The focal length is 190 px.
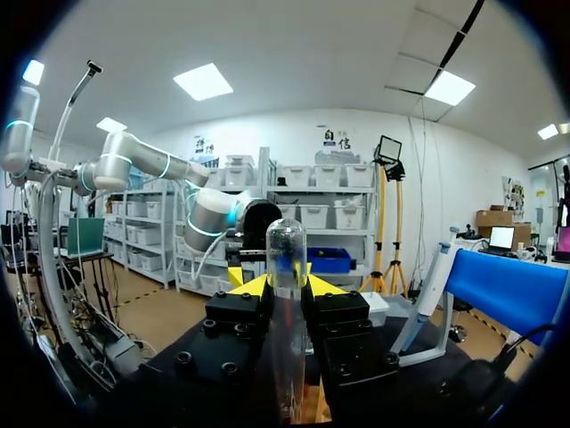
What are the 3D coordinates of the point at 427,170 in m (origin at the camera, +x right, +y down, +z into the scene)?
(2.000, -0.546, 2.123)

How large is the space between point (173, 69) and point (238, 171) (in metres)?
1.554

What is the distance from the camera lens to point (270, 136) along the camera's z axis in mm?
2501

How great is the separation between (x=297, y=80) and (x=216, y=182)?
1.549 m

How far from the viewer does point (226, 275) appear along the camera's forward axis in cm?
204.5

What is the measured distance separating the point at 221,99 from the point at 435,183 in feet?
10.791

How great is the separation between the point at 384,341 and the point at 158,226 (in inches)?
128.98

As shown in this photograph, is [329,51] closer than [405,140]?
Yes

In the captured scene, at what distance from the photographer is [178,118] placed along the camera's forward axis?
2522 mm

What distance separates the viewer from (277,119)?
250.3 centimetres

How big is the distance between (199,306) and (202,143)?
2.386 m

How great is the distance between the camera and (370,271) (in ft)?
5.667

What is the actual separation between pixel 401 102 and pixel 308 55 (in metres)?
1.442

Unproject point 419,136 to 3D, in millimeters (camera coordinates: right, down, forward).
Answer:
(1936, -1068, 2155)

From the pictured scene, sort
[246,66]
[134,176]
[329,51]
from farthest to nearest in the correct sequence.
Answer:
[134,176] > [246,66] > [329,51]

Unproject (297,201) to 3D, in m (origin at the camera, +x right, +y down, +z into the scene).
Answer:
(0.109, -0.082, 2.268)

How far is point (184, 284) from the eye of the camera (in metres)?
2.021

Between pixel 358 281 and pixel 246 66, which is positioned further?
pixel 358 281

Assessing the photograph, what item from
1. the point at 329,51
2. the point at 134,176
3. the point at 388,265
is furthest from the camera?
the point at 134,176

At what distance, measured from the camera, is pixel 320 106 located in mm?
2380

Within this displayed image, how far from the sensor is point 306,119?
243.5 cm

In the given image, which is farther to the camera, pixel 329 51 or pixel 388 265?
pixel 388 265

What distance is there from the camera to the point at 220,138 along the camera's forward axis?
2.633 metres
